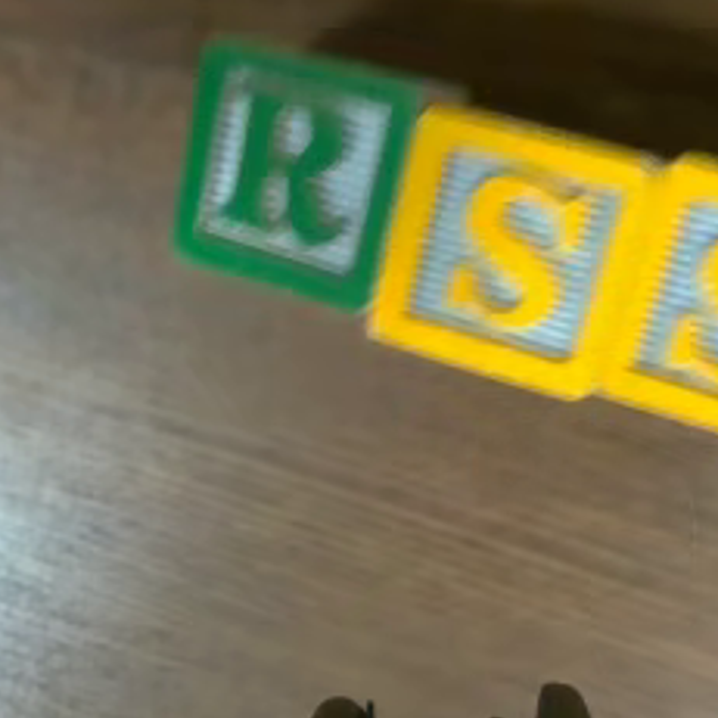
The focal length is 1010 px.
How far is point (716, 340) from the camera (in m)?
0.12
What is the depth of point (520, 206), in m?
0.13
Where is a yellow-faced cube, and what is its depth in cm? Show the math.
Location: (520, 197)
Edge pixels: (476, 371), (540, 131)
Span in pixels = √((540 - 476)² + (371 - 131)²) = 248 px
Actual span ≈ 3.1 cm
Distance = focal length × actual span / span in pixels = 1010 × 3.1 / 248 = 12.6 cm
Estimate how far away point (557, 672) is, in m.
0.17
